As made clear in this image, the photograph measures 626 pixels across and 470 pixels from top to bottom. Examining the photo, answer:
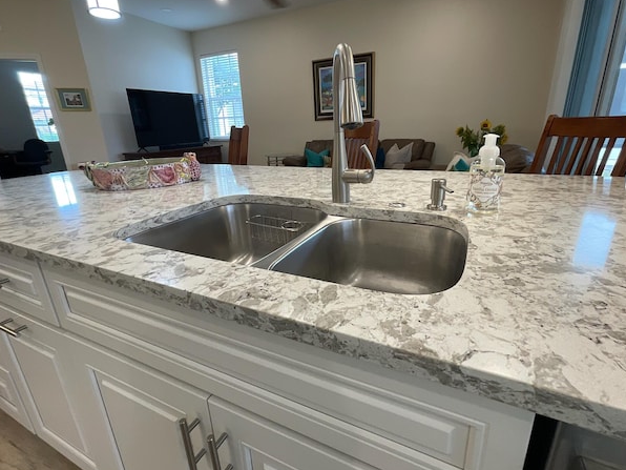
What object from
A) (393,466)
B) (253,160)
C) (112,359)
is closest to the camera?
(393,466)

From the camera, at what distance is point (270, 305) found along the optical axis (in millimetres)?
458

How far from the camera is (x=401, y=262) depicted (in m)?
0.92

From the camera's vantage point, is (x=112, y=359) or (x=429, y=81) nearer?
(x=112, y=359)

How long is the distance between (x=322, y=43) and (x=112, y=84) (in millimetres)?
2935

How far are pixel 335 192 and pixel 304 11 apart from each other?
4604 mm

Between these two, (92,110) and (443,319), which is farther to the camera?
(92,110)

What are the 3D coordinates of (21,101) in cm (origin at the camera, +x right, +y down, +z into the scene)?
(-551, -253, 597)

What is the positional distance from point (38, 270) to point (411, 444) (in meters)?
0.88

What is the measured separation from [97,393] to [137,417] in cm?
16

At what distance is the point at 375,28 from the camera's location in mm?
4098

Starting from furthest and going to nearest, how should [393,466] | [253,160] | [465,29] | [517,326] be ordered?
[253,160] → [465,29] → [393,466] → [517,326]

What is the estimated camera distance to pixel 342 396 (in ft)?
1.47

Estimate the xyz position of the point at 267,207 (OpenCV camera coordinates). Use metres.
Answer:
(-0.17, -0.10, 1.15)

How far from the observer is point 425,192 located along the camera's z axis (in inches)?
41.9

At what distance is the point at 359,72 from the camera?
430cm

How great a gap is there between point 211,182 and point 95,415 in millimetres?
928

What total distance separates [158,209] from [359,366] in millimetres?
842

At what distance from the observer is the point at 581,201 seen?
35.0 inches

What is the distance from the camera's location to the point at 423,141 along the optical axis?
420 centimetres

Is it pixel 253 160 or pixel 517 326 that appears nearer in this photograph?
pixel 517 326

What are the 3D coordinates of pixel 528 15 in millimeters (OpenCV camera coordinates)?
(2413, -2453, 3386)

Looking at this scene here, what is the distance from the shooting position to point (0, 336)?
1052mm
